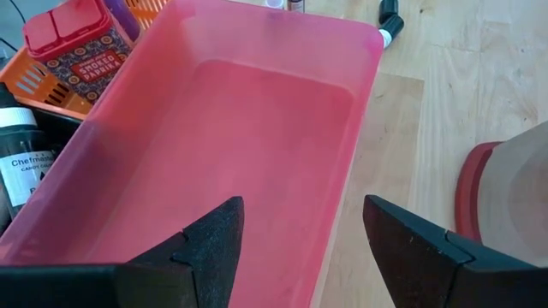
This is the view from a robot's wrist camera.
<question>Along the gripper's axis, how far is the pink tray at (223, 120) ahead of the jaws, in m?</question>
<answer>around 0.161 m</answer>
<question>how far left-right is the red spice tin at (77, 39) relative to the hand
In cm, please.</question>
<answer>left: 16.3 cm</answer>
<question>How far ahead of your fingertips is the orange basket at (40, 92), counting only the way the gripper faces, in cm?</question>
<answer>around 16.8 cm</answer>
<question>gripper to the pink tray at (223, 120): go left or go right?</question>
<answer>left</answer>
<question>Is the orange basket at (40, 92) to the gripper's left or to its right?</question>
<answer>left</answer>
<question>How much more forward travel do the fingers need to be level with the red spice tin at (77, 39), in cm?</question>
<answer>around 13.0 cm</answer>
